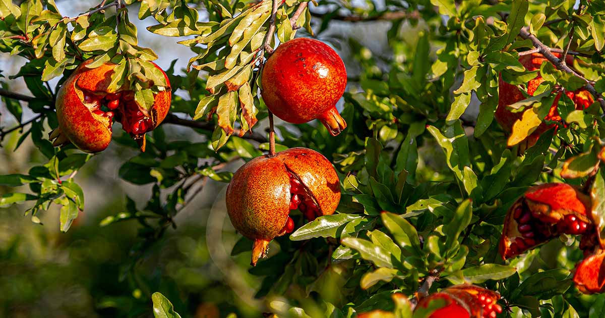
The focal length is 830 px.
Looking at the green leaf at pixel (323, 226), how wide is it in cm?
Roughly 1.7 centimetres
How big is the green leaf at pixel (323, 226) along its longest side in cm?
Roughly 5.7 centimetres
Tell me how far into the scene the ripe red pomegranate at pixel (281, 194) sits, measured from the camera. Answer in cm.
Roughly 62.6 centimetres
